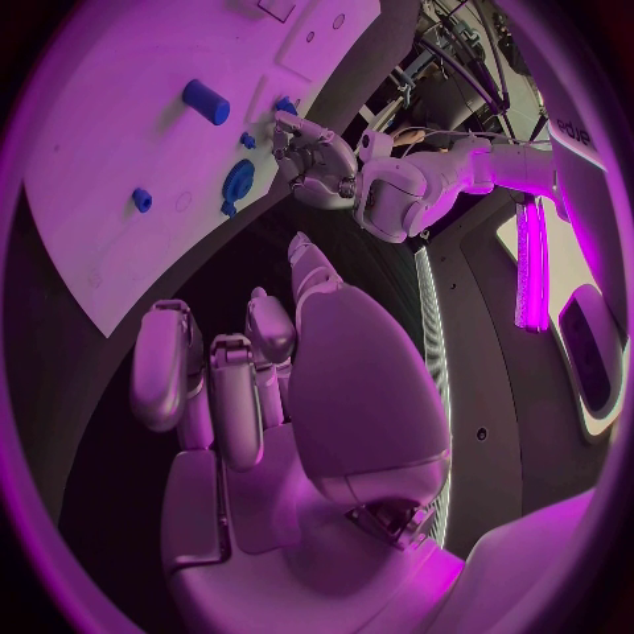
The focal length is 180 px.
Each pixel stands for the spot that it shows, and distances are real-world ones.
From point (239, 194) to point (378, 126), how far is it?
1.605 metres

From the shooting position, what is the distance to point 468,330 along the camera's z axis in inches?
49.98

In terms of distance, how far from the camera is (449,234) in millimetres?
2075

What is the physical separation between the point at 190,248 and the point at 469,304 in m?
2.123

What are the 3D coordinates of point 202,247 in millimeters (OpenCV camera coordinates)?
(-209, -105, 289)

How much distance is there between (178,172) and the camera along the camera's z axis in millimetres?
125

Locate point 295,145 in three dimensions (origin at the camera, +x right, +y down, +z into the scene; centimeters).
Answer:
(-2.6, -20.3, 21.6)

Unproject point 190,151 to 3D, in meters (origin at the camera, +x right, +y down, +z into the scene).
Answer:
(-0.119, -0.130, 0.119)

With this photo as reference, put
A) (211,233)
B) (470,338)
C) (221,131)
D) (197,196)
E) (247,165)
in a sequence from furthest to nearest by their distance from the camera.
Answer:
(470,338), (211,233), (247,165), (197,196), (221,131)

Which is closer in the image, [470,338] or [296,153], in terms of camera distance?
[296,153]

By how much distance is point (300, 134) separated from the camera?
7.36 inches

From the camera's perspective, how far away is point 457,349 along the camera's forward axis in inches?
50.26

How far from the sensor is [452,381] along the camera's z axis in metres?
1.175

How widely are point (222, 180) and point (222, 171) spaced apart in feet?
0.052

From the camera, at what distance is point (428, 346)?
153.8 centimetres

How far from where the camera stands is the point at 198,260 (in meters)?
0.303

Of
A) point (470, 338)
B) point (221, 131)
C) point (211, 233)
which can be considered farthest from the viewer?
point (470, 338)

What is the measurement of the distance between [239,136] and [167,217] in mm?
120

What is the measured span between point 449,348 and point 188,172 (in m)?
1.892

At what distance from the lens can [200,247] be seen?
0.278m

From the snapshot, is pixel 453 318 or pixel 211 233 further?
pixel 453 318

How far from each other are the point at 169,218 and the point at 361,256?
131.1 cm

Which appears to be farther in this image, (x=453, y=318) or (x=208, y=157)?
(x=453, y=318)
